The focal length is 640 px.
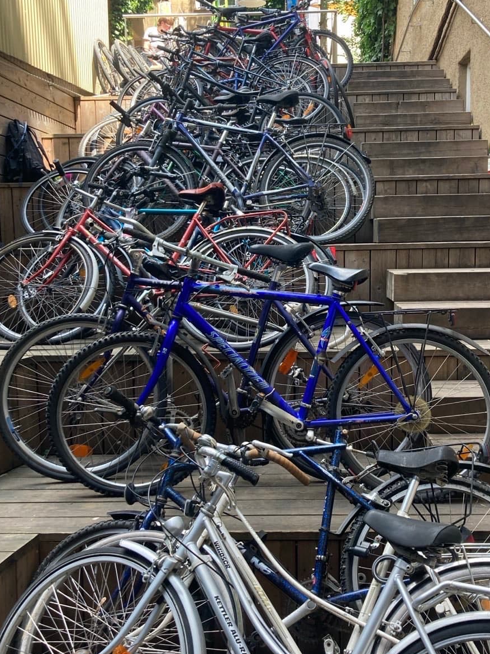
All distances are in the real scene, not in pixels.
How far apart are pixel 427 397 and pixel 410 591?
50.9 inches

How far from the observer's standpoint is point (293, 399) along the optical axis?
2.95 meters

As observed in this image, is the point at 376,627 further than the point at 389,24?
No

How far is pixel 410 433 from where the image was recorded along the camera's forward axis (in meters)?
2.68

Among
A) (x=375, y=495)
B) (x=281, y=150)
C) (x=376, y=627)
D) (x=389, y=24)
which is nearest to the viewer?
(x=376, y=627)

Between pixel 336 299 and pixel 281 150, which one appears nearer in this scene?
pixel 336 299

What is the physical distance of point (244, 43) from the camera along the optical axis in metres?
6.70

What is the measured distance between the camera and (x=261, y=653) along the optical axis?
2.50 meters

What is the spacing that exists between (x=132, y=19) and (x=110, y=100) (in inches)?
267

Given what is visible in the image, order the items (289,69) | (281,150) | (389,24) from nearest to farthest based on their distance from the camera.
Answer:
(281,150) < (289,69) < (389,24)

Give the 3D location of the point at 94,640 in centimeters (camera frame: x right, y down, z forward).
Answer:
(-48, 100, 210)

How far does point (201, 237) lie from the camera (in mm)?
3552

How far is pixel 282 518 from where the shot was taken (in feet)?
8.74

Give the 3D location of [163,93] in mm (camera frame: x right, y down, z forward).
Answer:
(-662, -1901, 5120)

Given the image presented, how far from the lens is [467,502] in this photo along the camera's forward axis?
2421 mm

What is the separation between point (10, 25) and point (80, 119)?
1903mm

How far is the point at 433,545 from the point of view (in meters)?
1.56

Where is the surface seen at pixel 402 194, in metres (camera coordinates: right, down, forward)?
(1.29, -1.08, 5.12)

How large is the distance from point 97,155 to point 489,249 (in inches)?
155

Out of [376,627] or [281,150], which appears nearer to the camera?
[376,627]

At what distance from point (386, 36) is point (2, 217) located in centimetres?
903

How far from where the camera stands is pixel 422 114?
21.7 feet

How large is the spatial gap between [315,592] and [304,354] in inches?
50.7
